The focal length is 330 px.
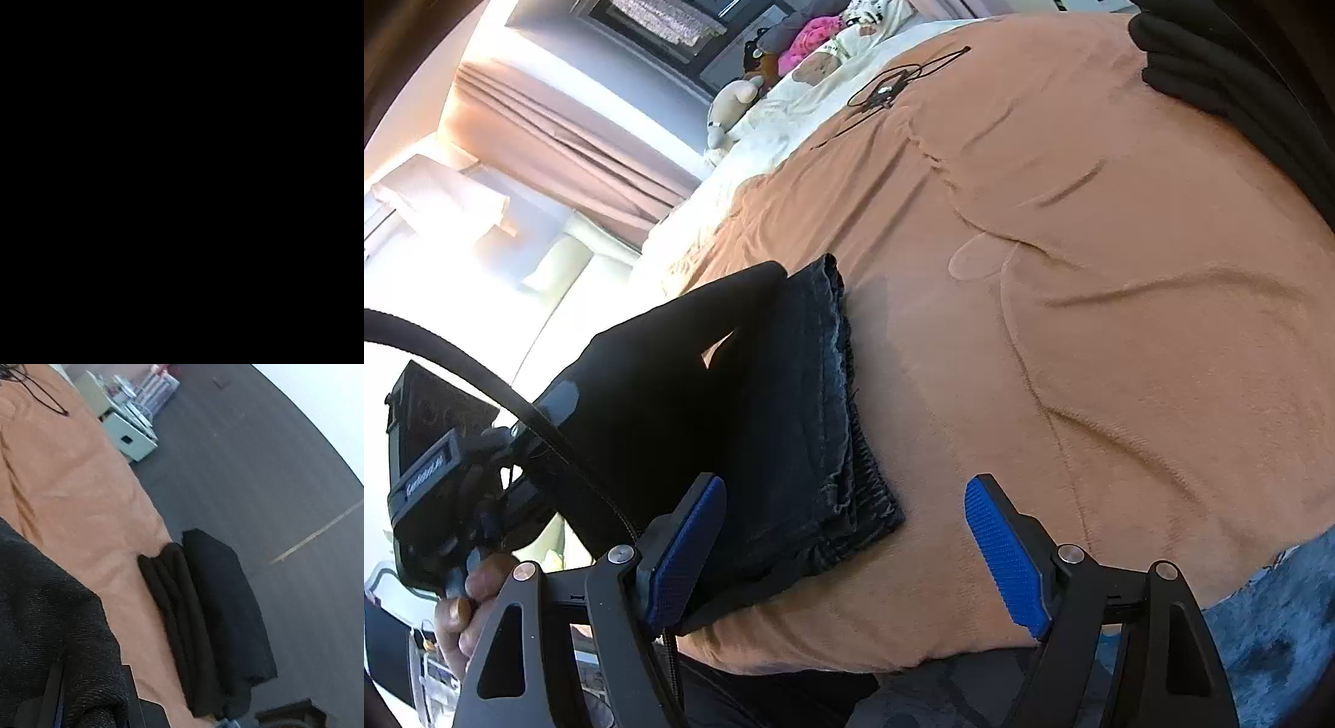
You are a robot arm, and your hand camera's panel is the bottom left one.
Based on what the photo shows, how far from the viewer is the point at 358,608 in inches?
49.84

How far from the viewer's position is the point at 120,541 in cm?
56.5

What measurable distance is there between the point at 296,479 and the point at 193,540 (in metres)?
1.033

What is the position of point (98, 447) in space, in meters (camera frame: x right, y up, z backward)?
(-0.168, 0.215, -0.684)

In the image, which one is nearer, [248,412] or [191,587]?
[191,587]

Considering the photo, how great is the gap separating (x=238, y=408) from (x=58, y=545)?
142.7cm

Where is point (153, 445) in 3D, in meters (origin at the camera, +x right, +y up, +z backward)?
(-0.122, 0.507, -1.632)

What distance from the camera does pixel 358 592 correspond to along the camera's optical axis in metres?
1.276

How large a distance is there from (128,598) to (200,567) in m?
0.143

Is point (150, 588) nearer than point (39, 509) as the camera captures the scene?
No

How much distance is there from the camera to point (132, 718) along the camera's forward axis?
0.083 m

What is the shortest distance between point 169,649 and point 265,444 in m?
1.268

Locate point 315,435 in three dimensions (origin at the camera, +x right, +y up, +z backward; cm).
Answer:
(65.5, 51.7, -142.8)

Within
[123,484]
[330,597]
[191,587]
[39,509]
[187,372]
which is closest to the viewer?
[39,509]

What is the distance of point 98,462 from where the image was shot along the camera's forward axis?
641mm

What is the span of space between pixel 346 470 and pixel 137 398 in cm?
104.9

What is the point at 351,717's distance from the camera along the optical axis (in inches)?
46.53

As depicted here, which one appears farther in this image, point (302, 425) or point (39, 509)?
point (302, 425)

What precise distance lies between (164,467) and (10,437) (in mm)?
1226

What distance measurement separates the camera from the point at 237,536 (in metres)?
1.488

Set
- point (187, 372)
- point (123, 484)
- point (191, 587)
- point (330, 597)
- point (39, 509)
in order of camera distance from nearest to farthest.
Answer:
1. point (39, 509)
2. point (191, 587)
3. point (123, 484)
4. point (330, 597)
5. point (187, 372)

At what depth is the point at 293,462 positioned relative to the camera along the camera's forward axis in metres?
1.453

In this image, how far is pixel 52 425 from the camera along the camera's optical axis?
1.892 feet
